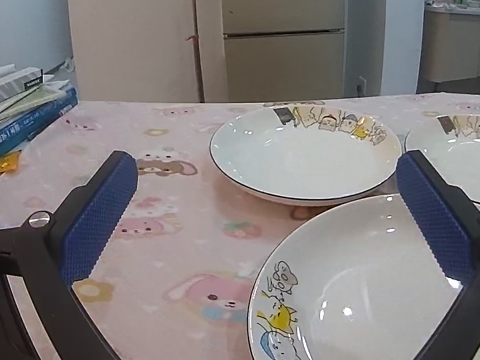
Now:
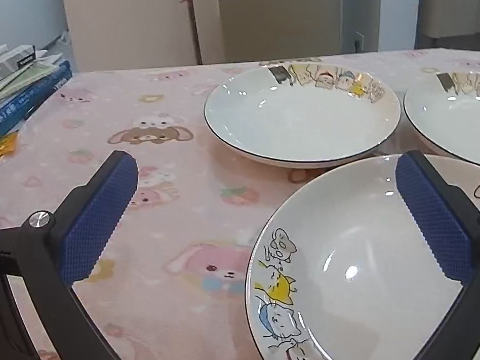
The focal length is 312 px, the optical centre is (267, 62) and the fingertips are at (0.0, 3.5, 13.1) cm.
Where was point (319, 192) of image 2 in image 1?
[321, 228]
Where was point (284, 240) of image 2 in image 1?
[286, 273]
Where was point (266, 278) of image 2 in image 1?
[268, 307]
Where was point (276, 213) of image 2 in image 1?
[278, 247]
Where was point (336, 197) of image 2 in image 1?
[337, 234]
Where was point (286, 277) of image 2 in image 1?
[287, 307]
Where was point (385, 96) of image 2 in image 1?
[386, 139]
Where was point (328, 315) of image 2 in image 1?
[328, 346]
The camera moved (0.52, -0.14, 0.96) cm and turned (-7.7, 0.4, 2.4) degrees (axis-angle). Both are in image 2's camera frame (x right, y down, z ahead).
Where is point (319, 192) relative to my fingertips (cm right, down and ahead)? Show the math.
Same point in image 1: (321, 228)
Lens distortion: too large to triangulate
Depth by eye ≈ 20.0 cm
Right of the camera ≈ 3.6 cm
Down from the camera ≈ 9.0 cm
Offset = (right, down, depth) - fingertips = (3.6, 9.0, 20.0) - (0.0, 3.5, 13.1) = (3.6, 5.5, 6.9) cm
Would the fingertips close on that exact spot? no
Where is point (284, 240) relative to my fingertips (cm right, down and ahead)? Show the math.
Same point in image 1: (286, 273)
Lens distortion: too large to triangulate
Depth by eye ≈ 17.0 cm
Right of the camera ≈ 1.0 cm
Down from the camera ≈ 11.0 cm
Offset = (right, down, depth) - fingertips = (1.0, 11.0, 17.0) - (0.0, 3.5, 13.1) = (1.0, 7.5, 3.9) cm
Would the fingertips close on that exact spot? no
